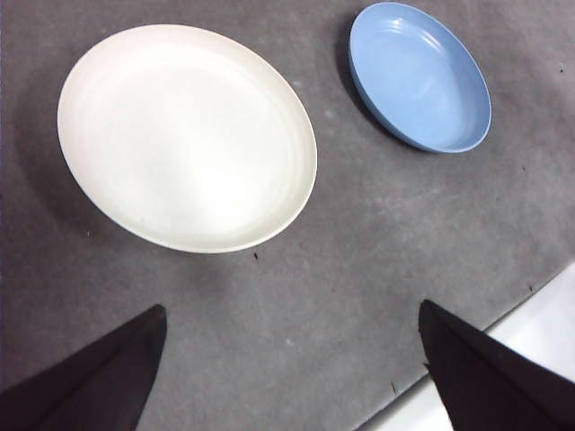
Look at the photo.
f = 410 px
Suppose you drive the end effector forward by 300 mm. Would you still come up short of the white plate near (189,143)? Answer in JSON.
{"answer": false}
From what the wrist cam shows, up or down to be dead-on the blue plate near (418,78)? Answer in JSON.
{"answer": "up"}
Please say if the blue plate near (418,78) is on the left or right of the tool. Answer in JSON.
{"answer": "right"}
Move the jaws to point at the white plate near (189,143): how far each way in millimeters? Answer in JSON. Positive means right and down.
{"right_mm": -89, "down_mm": -8}
